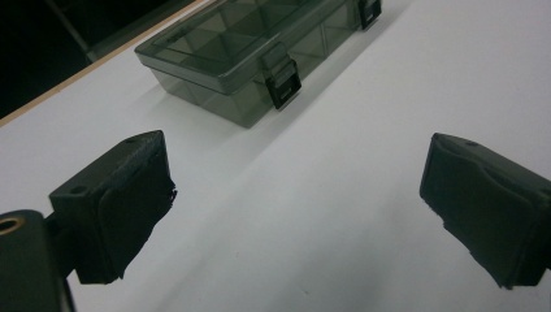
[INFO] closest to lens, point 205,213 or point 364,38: point 205,213
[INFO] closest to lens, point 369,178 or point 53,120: point 369,178
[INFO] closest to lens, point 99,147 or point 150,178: point 150,178
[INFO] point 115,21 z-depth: 1675mm
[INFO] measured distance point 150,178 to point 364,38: 226mm
